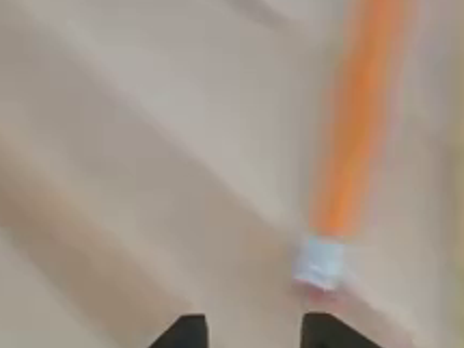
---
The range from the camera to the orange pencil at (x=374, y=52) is 16.9 cm.
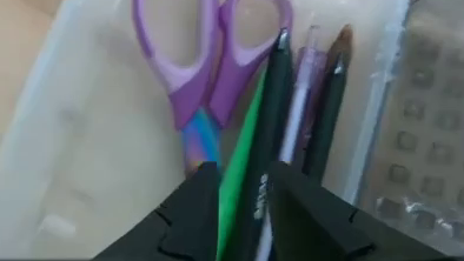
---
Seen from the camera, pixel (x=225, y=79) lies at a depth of 17.1 cm.
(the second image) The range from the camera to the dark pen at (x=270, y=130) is 16.6 cm.
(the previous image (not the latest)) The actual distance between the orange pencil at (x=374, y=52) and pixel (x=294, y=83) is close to 2.2 cm.
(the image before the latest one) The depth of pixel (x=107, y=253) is 22.7 cm.
